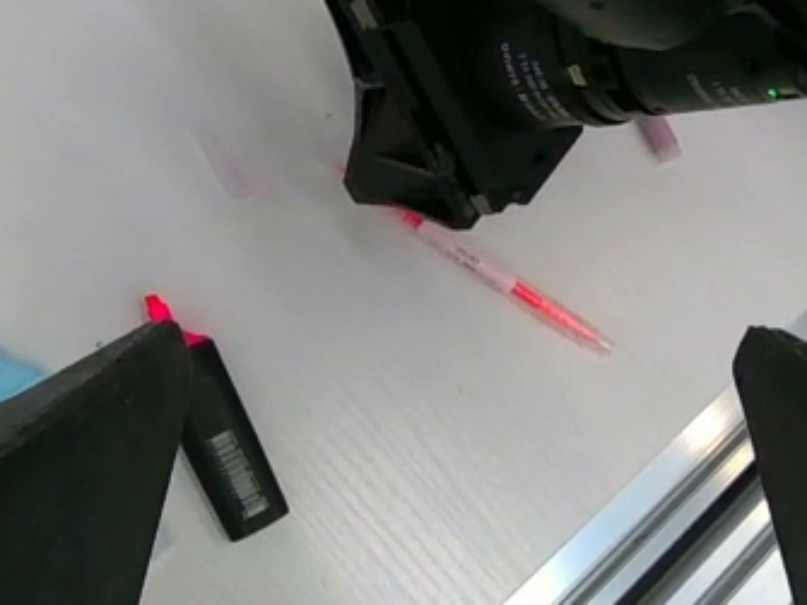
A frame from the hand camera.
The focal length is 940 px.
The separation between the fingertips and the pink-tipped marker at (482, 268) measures 26.4 centimeters.
